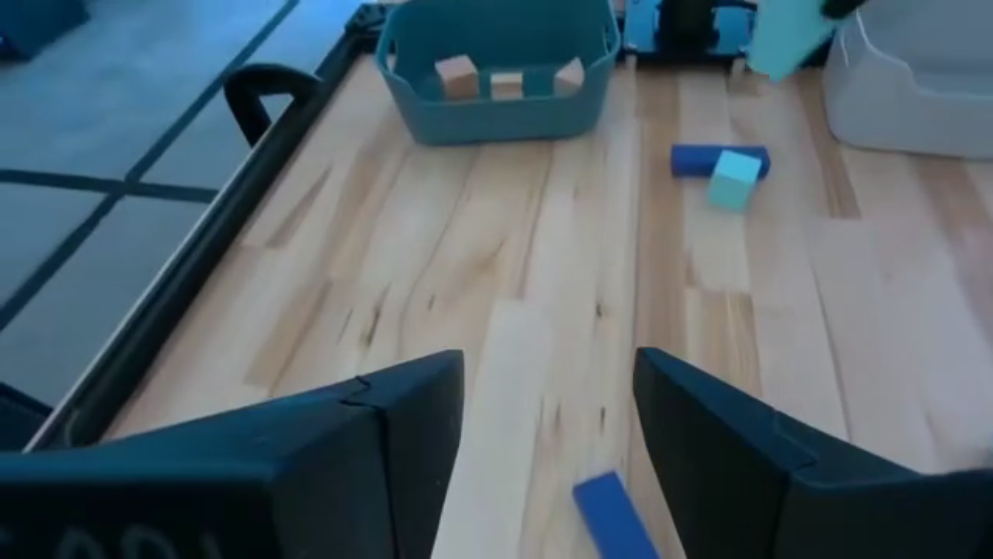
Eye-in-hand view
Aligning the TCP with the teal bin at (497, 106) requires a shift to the left.
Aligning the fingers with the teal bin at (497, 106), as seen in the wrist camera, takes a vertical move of 5.2 centimetres up.
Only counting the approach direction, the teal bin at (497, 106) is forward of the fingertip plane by 35.5 centimetres.
